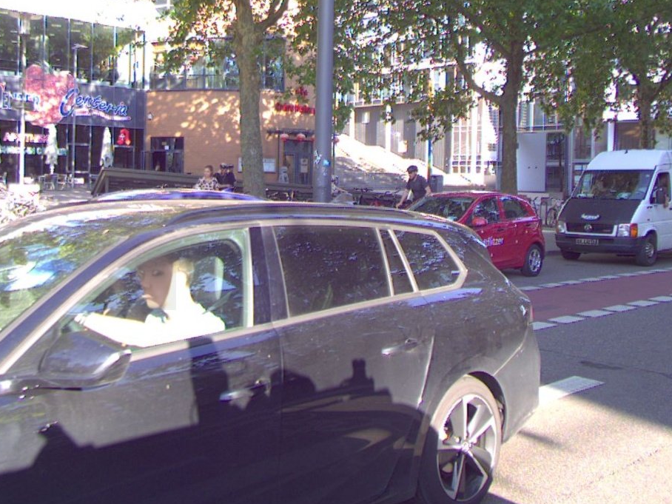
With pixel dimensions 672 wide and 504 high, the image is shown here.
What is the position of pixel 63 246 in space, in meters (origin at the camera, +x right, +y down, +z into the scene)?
(-0.95, -0.01, 2.48)

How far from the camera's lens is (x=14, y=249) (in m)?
2.70

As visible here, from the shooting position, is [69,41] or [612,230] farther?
[69,41]

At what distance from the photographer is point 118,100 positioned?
43559 mm

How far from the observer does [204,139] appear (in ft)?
145

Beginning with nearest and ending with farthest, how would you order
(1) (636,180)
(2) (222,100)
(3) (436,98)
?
(1) (636,180)
(3) (436,98)
(2) (222,100)

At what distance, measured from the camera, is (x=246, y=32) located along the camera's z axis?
18115mm

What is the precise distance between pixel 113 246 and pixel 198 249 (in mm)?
441

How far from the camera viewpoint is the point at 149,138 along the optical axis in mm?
45055

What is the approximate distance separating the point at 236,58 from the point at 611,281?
1023 cm

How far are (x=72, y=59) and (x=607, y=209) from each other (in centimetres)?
3290

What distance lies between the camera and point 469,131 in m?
73.9

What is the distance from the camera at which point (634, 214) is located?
1597 cm

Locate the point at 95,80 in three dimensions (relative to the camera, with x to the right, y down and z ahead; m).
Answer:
(-14.64, -9.96, 42.58)

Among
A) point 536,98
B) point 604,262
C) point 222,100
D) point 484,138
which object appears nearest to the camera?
point 604,262

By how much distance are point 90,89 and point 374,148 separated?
136 feet

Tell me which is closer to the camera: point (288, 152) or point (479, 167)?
point (288, 152)

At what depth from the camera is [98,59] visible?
154 feet

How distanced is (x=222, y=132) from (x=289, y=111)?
4373mm

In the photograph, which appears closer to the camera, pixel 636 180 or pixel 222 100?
pixel 636 180

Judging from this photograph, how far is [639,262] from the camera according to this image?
642 inches

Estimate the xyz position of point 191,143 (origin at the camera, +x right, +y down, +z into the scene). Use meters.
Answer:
(-8.98, -6.38, 44.24)

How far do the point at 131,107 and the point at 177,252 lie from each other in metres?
44.0
